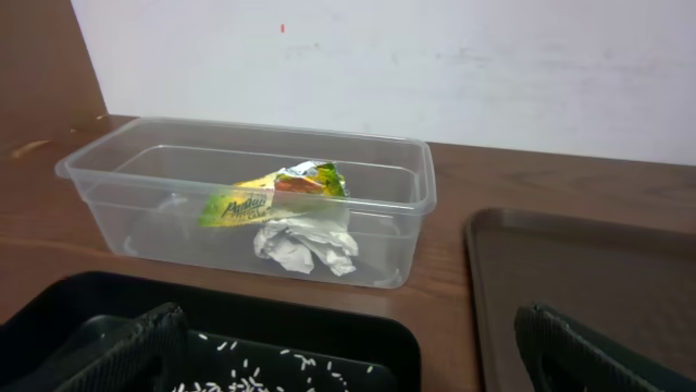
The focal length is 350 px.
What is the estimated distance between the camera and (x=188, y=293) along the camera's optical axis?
0.264m

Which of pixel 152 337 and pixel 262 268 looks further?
pixel 262 268

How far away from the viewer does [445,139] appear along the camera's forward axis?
60.8cm

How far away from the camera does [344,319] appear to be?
9.90 inches

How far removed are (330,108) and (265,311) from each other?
42.0cm

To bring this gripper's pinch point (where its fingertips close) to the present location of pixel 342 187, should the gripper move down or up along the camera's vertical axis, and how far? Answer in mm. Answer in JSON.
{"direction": "up", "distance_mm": 40}

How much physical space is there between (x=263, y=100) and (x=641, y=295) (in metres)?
0.574

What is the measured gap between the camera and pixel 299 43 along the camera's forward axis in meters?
0.558

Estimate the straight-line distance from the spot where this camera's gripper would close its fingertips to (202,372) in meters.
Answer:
0.205

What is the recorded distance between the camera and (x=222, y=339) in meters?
0.271

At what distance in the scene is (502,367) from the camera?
26.2 cm

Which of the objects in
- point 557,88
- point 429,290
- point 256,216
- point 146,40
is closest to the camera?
point 256,216

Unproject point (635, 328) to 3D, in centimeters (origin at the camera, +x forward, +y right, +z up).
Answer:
(29.7, 24.2, -11.2)

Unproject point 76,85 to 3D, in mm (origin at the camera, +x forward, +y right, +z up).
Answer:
(598, -470, 190)

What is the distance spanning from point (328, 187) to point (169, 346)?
194 mm

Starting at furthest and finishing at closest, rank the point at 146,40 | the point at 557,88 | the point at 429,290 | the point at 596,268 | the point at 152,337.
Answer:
the point at 146,40
the point at 557,88
the point at 596,268
the point at 429,290
the point at 152,337

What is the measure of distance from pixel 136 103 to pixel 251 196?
51.8 centimetres

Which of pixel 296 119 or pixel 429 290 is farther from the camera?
pixel 296 119

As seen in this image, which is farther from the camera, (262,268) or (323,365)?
(262,268)

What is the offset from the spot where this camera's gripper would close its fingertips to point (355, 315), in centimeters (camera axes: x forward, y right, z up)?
(15.4, 0.4, -5.0)

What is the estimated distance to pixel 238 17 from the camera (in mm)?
550

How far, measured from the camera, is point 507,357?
10.59 inches

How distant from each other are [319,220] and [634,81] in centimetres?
54.0

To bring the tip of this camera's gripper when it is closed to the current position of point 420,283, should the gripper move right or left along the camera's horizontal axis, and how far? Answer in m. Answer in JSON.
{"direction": "right", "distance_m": 0.066}

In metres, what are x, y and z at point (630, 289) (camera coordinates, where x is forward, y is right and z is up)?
(0.335, 0.268, -0.089)

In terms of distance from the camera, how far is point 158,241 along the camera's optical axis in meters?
0.326

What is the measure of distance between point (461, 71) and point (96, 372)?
1.886 feet
